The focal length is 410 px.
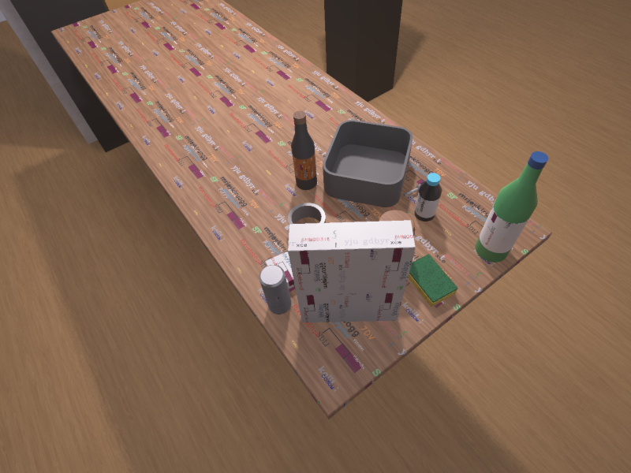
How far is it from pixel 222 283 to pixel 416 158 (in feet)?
3.887

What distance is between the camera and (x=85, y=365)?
178.0cm

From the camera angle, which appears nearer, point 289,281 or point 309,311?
point 309,311

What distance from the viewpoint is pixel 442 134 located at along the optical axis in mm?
2520

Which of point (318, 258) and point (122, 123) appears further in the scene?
point (122, 123)

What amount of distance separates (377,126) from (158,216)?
1.533 metres

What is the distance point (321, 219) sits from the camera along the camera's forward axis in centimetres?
101.1

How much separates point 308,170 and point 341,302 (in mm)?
404

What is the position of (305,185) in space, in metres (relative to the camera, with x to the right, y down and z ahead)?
(-0.027, -0.140, 1.121)

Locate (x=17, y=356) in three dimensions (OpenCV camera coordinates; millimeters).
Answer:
(-1330, 537, 1821)

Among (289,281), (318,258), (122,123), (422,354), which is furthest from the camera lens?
(422,354)

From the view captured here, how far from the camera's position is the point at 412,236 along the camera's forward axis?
67.7cm

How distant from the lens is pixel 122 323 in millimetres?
1888

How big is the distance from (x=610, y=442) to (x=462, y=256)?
1.139m

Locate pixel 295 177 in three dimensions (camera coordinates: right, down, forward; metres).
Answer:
(-0.056, -0.163, 1.129)

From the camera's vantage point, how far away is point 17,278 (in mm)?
2067

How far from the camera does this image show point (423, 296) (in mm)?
916

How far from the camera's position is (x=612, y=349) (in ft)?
5.553

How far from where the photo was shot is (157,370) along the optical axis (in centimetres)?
174.8

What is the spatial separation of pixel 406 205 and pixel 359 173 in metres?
0.168

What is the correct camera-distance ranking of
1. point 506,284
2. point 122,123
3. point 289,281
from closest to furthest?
point 289,281 → point 122,123 → point 506,284

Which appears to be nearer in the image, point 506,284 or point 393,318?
point 393,318

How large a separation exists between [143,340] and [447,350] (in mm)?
1335
